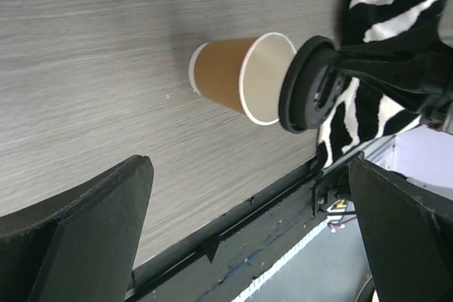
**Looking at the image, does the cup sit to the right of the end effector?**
Nope

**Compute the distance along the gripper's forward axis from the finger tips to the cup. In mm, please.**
Along the tool axis, the cup sits beyond the tool tip by 142 millimetres.

